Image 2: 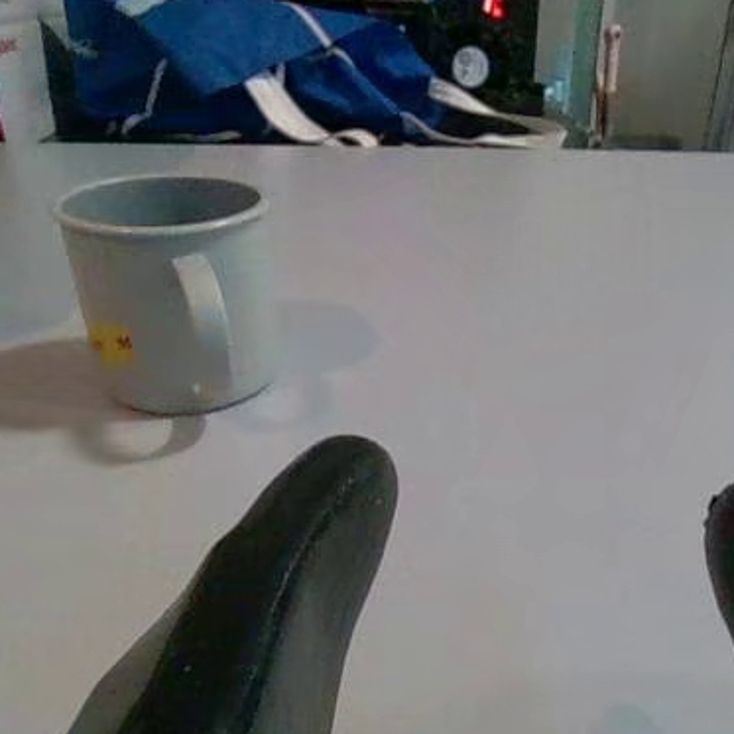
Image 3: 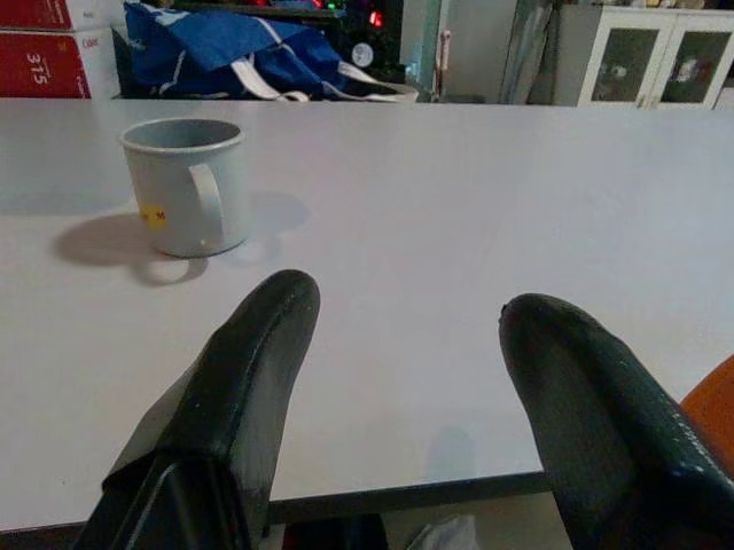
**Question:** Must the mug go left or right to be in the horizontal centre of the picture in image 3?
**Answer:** right

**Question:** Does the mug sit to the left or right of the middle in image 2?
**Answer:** left

